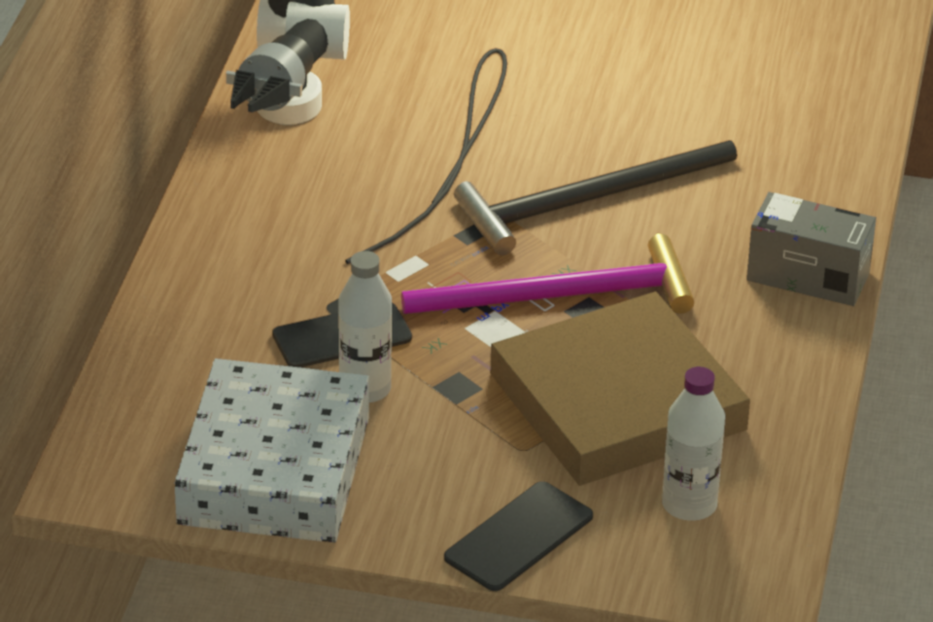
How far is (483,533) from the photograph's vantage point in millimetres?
3461

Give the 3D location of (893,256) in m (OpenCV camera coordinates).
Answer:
(0.610, -0.078, 4.873)

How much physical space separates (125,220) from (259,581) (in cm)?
57.3

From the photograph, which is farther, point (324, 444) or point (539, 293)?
point (539, 293)

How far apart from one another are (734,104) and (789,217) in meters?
0.33

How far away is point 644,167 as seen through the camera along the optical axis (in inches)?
154.20

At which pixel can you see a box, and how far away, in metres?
(608, 384), 3.589 metres

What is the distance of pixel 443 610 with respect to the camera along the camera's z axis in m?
4.29

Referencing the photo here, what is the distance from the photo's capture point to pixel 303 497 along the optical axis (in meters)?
3.42

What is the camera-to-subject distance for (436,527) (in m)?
3.48

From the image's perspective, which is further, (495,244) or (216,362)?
(495,244)

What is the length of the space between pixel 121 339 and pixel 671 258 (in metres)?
0.61

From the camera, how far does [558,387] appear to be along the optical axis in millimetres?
3584

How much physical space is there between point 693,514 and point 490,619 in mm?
840

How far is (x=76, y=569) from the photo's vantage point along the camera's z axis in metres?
4.01

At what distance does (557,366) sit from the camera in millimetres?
3609

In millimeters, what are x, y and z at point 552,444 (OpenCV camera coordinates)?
(90, 140, 3562)
